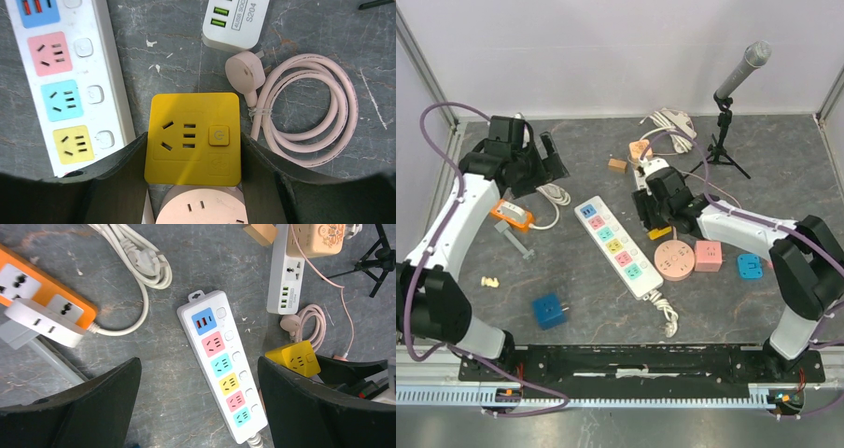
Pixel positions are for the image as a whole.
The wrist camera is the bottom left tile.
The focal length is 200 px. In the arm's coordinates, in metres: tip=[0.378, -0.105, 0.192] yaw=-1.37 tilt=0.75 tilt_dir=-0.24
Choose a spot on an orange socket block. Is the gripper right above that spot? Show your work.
Orange socket block: at (28, 282)
Spot straight below the gripper: (155, 326)
Offset right in the image ~ -0.141 m
Offset up in the image ~ 0.062 m
Image right, in the arm's axes = (cos(yaw), sin(yaw)) = (cos(-1.37), sin(-1.37)) = (0.199, -0.980)
Image up, in the arm's axes = (-sin(yaw), cos(yaw)) = (0.980, 0.199)
Move = offset right * image right + offset up * image up = -0.141 * (0.199, -0.980) + 0.062 * (0.980, 0.199) = (0.033, 0.151) m
Target = tip + move = (0.378, -0.105) + (0.033, 0.151) = (0.411, 0.046) m
Distance to move = sqrt(0.033**2 + 0.151**2) = 0.155 m
Lined up (within 0.02 m)? 0.155 >= 0.02, so no
